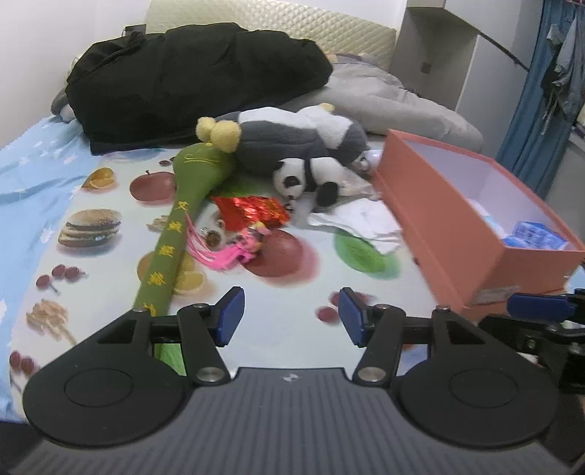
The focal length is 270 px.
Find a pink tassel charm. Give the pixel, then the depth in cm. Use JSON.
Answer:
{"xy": [230, 252], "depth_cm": 30.1}

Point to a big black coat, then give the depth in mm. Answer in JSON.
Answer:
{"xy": [190, 80], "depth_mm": 487}

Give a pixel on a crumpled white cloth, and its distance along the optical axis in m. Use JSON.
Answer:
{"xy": [361, 223], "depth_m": 0.399}

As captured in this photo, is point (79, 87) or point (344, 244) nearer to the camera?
point (344, 244)

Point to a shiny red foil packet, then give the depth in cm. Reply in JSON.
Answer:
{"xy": [252, 208], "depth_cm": 36.1}

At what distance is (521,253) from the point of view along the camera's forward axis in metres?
0.210

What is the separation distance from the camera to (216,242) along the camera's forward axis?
1.022 feet

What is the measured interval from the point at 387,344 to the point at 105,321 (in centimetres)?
24.8

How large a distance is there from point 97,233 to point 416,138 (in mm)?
557

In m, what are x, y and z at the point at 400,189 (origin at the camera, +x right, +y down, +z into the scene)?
(0.177, -0.066, 0.421)

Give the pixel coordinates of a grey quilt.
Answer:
(398, 99)

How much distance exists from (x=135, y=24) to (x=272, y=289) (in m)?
2.155

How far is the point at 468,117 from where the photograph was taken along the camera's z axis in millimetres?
1650

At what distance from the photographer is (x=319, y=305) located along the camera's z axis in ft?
0.901

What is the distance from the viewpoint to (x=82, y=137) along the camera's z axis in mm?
473

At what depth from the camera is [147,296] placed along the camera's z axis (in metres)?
0.211

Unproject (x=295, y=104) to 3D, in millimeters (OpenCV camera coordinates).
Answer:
(8, -292, 591)

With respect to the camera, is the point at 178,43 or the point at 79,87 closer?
the point at 79,87

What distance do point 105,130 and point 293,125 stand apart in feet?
1.318

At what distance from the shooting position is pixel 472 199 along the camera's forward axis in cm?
56.8

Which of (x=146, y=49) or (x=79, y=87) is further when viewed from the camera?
(x=146, y=49)

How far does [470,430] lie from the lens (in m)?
0.035
